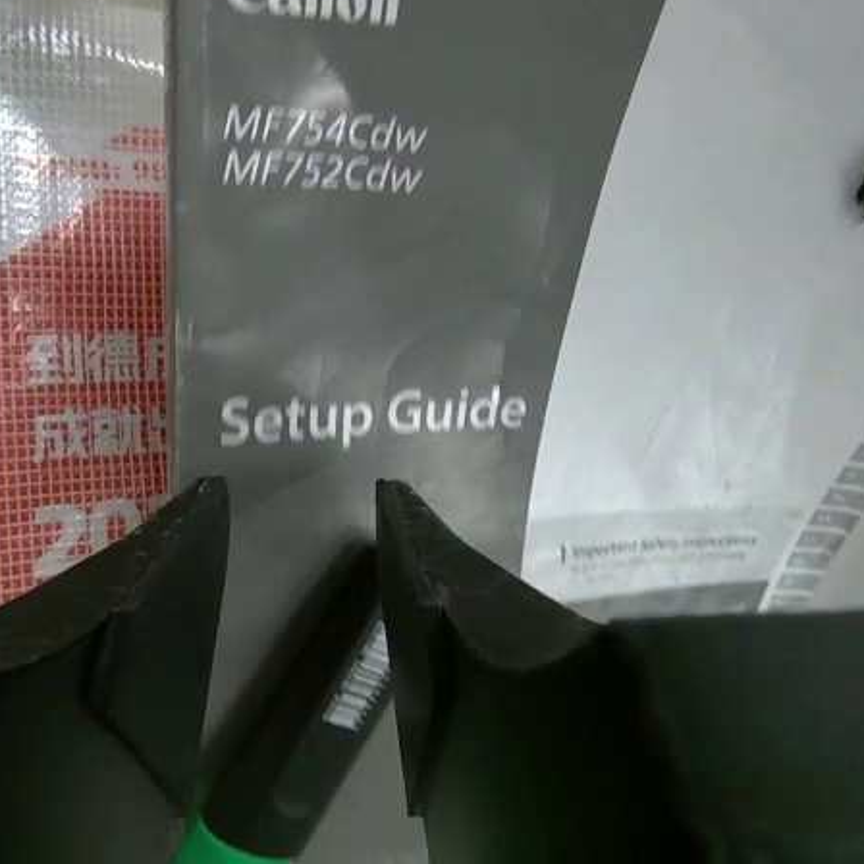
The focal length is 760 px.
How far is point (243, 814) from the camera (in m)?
0.16
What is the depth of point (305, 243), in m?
0.14
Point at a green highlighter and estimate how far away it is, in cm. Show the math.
Location: (292, 762)
Opposite edges: (267, 702), (357, 754)
Apparent size = √((357 - 267)² + (754 - 702)²) = 104 px
Real size ≈ 2.3 cm
Depth = focal length × real size / apparent size = 760 × 2.3 / 104 = 16.8 cm
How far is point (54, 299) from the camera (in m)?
0.21
